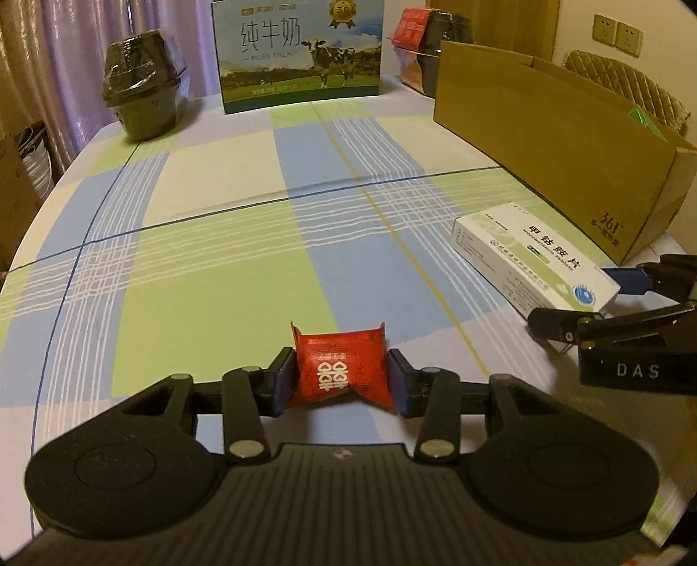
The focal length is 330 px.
What's the length of the vector from the point at (x=468, y=37) to the red candy packet near (x=341, y=370)?
=> around 58.7 cm
If you measured straight from the point at (x=300, y=158) to the point at (x=540, y=268) with a ruler, what would you get?
=> around 26.8 cm
The red candy packet near (x=341, y=370): less than 7 cm from camera?
=> no
What's the camera depth reading for the point at (x=540, y=268)?
=> around 18.6 cm
Between the point at (x=200, y=102) and the point at (x=414, y=39), what's the distance?
=> around 42.0 cm
what is distance of the point at (x=559, y=167) to the camera
=> around 26.1 cm
Determine the distance from the point at (x=559, y=167) to the point at (x=581, y=263).
=> around 13.4 cm
